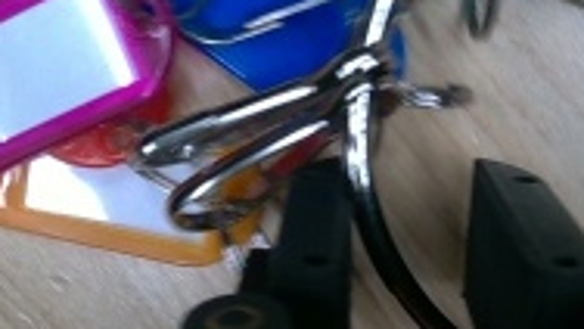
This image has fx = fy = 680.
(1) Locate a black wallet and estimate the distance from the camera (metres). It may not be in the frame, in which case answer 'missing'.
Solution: missing
(2) Where in the image can you see any coloured tags? It may not be in the frame, in which case answer 'missing'.
Solution: (23, 72)
